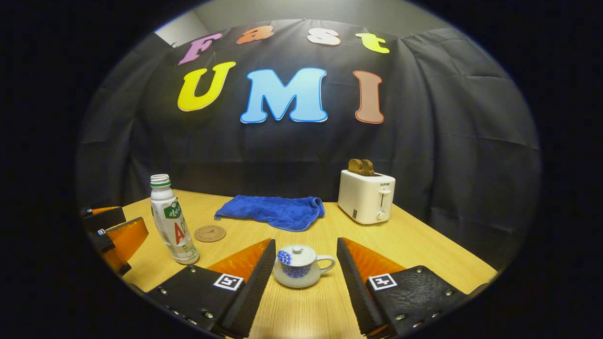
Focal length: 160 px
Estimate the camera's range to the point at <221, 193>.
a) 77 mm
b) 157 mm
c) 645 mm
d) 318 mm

c

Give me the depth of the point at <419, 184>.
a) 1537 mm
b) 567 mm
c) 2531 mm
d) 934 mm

b

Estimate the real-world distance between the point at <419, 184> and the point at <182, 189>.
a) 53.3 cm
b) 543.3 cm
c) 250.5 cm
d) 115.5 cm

d

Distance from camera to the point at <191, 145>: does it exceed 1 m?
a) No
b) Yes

a

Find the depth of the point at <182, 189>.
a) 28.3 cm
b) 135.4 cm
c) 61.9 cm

c

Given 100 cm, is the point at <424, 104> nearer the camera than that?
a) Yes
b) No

a

